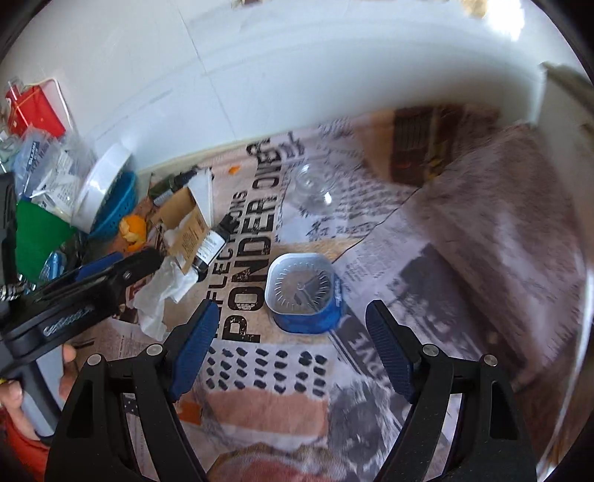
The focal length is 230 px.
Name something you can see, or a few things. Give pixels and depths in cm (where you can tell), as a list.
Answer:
- small dark bottle (210, 252): 23.4 cm
- tissue (163, 293): 22.8 cm
- clear plastic cup (312, 185)
- white rice cooker (564, 96)
- green box (37, 237)

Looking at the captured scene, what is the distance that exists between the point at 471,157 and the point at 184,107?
384mm

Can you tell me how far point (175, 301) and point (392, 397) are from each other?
9.28 inches

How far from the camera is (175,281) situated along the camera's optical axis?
0.226m

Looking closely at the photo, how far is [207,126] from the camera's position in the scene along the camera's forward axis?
299 millimetres

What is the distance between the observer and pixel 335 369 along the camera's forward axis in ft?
0.521

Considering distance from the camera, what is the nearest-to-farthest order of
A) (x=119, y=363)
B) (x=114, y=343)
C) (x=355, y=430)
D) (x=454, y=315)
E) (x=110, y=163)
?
(x=119, y=363) < (x=355, y=430) < (x=454, y=315) < (x=114, y=343) < (x=110, y=163)

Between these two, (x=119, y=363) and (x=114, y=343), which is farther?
(x=114, y=343)

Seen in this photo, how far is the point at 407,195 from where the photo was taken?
0.233 m

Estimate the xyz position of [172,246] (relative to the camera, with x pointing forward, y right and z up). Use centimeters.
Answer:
(19.0, -11.0, -0.1)

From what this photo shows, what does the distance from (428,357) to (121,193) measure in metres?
0.463

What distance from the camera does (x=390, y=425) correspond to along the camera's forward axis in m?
0.120

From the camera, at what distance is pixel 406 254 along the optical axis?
0.197 metres

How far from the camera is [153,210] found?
321 mm

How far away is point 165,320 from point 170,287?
4.0cm

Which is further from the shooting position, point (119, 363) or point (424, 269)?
point (424, 269)

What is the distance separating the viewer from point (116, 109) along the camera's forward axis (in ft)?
0.837

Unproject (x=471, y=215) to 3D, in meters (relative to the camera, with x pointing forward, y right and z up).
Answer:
(0.164, 0.169, 0.028)
